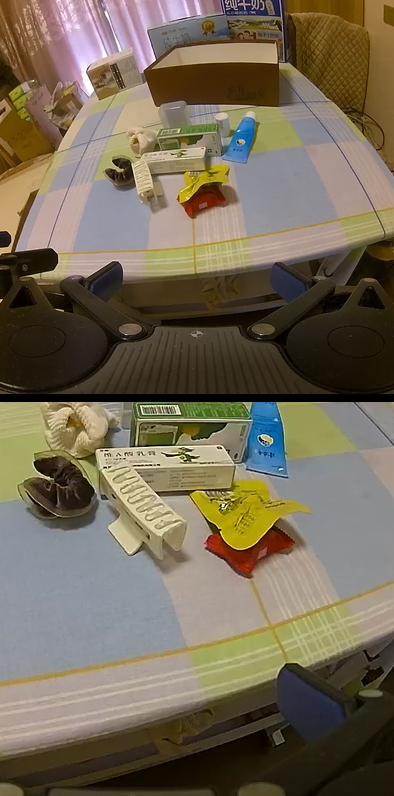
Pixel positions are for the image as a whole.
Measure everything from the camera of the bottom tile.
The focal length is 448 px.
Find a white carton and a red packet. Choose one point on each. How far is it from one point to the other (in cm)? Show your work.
White carton: at (174, 468), depth ≈ 40.0 cm
Red packet: at (246, 561), depth ≈ 36.4 cm
Gap in the image plane ≈ 10.1 cm
Depth gap = 40.0 - 36.4 = 3.6 cm
Total distance = √(gap in the image plane² + depth gap²) = √(10.1² + 3.6²) = 10.7 cm
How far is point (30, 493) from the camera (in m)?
0.36
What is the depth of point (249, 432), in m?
0.43
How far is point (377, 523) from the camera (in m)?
0.42
